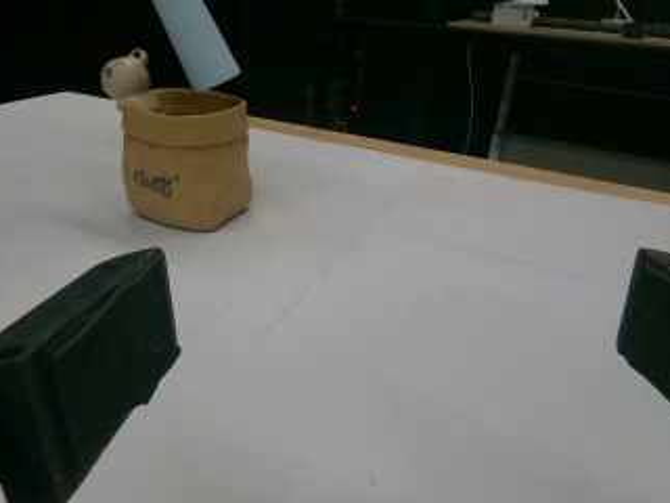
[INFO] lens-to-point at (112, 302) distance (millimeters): 72
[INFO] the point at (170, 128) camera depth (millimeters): 270
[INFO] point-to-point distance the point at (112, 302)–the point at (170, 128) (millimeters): 221
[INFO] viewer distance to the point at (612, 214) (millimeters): 338
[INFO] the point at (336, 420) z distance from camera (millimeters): 177
